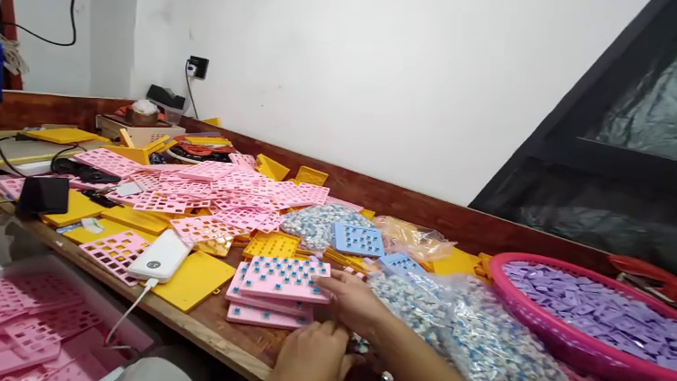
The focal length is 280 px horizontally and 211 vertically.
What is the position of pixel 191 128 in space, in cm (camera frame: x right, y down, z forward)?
(-57.6, -32.7, 103.6)

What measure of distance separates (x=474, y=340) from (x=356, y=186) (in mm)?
572

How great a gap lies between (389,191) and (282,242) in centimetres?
43.1

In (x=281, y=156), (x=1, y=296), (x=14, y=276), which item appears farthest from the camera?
(x=281, y=156)

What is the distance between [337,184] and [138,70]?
0.95 metres

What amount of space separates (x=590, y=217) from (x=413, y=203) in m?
0.52

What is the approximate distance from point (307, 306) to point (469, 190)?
76.1cm

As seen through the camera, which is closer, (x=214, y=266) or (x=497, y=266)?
(x=214, y=266)

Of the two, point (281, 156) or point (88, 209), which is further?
point (281, 156)

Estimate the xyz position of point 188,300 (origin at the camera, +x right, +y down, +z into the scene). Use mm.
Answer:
(-231, 227, 400)

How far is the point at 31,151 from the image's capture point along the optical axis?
21.57 inches

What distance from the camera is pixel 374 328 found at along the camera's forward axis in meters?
0.37

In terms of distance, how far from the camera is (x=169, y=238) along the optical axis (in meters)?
0.49

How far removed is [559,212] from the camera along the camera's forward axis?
105.7cm

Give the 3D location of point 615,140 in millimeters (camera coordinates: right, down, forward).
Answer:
(742, -181, 964)

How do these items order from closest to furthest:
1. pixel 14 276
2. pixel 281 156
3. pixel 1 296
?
pixel 1 296, pixel 14 276, pixel 281 156

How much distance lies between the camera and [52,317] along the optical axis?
0.48 metres

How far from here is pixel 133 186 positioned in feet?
1.99

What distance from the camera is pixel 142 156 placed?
0.69 meters

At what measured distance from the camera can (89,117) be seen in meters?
0.86

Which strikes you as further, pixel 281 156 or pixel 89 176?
pixel 281 156

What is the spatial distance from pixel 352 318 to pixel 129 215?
499 millimetres

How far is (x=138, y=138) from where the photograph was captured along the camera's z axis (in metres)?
0.87
